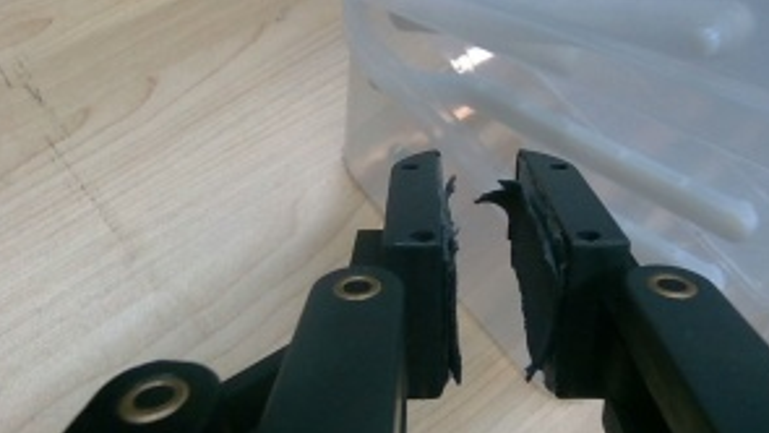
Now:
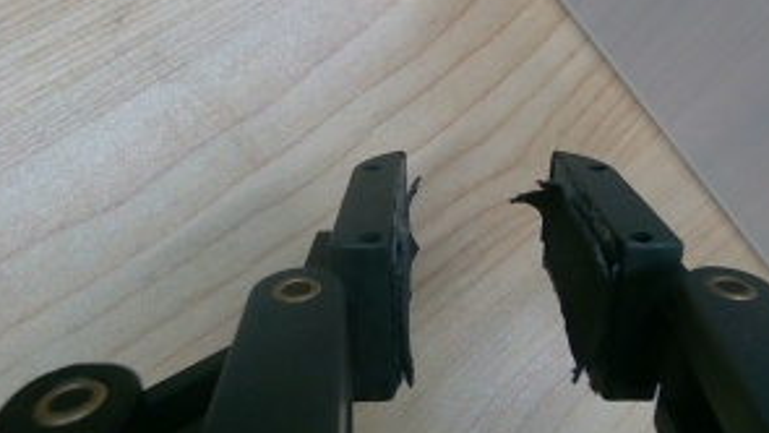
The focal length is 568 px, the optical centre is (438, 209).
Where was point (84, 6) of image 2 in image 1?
[114, 251]
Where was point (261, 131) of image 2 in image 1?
[210, 315]
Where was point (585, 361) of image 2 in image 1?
on the gripper
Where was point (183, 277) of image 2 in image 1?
hidden
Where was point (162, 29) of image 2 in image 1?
[157, 261]
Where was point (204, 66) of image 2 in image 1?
[179, 280]
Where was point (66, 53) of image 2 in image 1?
[103, 278]
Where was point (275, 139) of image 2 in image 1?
[217, 319]
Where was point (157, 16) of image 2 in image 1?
[154, 253]
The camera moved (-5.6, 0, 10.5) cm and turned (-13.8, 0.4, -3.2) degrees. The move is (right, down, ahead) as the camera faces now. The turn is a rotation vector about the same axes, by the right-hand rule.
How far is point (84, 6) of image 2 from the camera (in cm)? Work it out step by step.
In image 1: (114, 251)
Lens distortion: small
Without the rotation = (114, 251) rotated by (13.8, -0.4, 3.2) degrees = (106, 94)
Shift in y = 94 - 6 = 88 px
Pixels from centre = 94 - 209 = -115 px
Depth = (focal length · move down - pixels from centre · move ahead) / shift = (568 · 0 - (-115) · 10.5) / 88 = (0 - (-1207.5)) / 88 = 1207.5 / 88 = 13.7 cm
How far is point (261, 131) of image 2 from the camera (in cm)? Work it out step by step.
In image 1: (210, 315)
Lens distortion: small
Without the rotation = (210, 315) rotated by (13.8, -0.4, 3.2) degrees = (207, 164)
Shift in x = 207 - 261 = -54 px
Pixels from centre = 207 - 438 = -231 px
Depth = (focal length · move right - pixels from centre · move ahead) / shift = (568 · (-5.6) - (-231) · 10.5) / (-54) = (-3180.8 - (-2425.5)) / (-54) = -755.3 / (-54) = 14.0 cm
